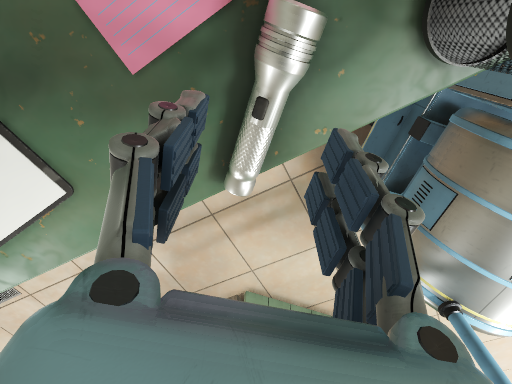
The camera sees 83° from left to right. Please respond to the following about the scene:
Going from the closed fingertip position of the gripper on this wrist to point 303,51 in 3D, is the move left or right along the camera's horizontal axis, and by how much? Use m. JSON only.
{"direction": "right", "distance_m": 0.031}

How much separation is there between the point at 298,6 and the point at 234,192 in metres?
0.157

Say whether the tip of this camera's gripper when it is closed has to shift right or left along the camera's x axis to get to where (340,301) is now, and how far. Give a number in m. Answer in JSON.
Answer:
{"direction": "right", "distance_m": 0.029}

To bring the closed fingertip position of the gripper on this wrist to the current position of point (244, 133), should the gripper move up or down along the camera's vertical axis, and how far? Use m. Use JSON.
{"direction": "up", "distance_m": 0.037}

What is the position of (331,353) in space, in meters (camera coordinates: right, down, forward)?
(0.013, 0.027, 0.048)

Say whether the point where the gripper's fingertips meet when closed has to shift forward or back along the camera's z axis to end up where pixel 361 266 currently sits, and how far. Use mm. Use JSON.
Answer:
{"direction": "back", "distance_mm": 36}

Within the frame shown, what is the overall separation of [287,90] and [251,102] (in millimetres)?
30

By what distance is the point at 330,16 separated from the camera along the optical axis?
0.746 ft

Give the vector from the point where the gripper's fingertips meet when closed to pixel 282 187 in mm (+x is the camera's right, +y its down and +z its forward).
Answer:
(116, -7, 1139)

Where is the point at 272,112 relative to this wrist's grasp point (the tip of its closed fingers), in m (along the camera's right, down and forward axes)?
(0.011, -0.051, 0.084)

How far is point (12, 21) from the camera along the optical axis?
0.231 m

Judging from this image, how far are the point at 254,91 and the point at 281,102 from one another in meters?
0.023

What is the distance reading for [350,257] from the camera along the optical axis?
116mm

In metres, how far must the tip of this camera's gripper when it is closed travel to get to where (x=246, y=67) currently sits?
0.136

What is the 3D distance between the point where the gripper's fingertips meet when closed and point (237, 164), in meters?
0.115

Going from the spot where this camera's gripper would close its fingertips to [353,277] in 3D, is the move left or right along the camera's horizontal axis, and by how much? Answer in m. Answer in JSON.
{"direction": "right", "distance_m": 0.034}

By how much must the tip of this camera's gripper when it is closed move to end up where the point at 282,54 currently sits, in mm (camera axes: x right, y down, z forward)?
(16, -84, 55)

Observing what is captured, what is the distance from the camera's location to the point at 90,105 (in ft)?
0.865

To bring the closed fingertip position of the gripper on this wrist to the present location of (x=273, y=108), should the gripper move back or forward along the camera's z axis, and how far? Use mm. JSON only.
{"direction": "forward", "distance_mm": 82}

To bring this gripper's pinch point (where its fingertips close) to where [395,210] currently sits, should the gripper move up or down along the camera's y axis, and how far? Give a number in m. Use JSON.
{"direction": "down", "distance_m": 0.019}
